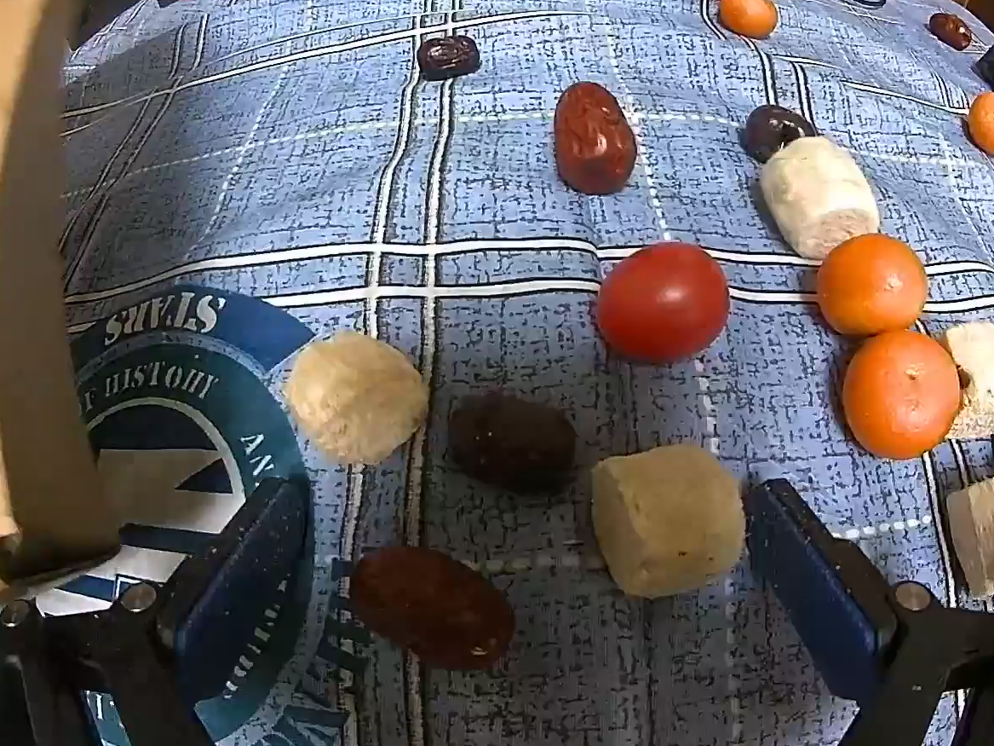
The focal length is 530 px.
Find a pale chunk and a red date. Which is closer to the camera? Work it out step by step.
Pale chunk: at (663, 507), depth: about 8.6 cm
Red date: at (593, 138), depth: about 15.0 cm
Depths: 8.6 < 15.0
Answer: pale chunk
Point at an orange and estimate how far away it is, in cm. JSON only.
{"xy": [900, 392], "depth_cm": 10.1}
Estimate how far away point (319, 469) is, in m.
0.115
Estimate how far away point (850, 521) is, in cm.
10.5
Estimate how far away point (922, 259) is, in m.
0.151
